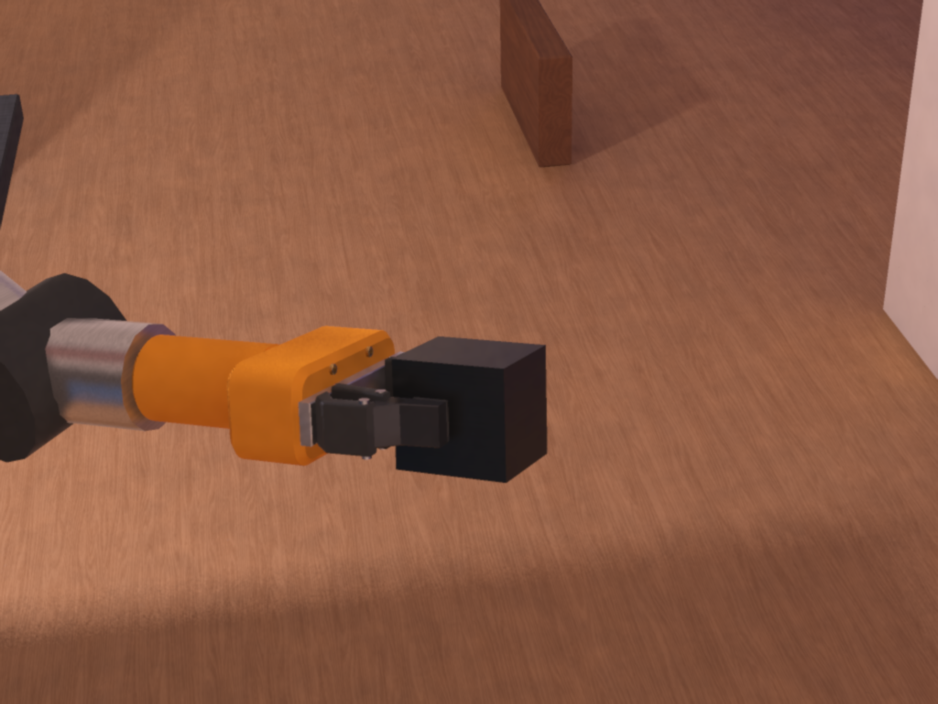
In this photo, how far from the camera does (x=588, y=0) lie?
3.950 meters

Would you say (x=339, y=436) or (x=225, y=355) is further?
(x=225, y=355)

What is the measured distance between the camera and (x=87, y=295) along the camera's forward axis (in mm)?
779

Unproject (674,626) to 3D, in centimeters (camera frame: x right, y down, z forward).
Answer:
(25.5, 34.0, 195.7)

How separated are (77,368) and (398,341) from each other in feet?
5.972

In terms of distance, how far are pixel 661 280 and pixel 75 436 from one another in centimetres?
101.6

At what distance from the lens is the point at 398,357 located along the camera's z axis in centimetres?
67.4

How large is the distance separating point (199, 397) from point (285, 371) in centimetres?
6.6

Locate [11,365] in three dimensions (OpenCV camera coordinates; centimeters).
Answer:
(-21.2, 0.6, 73.3)

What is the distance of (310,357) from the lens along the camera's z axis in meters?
0.688

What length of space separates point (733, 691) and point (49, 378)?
128.3cm

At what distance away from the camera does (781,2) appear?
3905 millimetres

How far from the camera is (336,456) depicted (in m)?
2.285

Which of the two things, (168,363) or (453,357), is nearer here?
(453,357)

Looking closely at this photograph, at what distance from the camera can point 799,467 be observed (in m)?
2.237

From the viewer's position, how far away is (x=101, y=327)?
0.749 m

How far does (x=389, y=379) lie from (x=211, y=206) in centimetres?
233.7

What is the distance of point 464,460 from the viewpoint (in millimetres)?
667

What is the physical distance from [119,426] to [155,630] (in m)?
1.282

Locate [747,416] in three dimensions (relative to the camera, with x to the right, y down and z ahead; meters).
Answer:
(0.415, 0.096, 2.349)
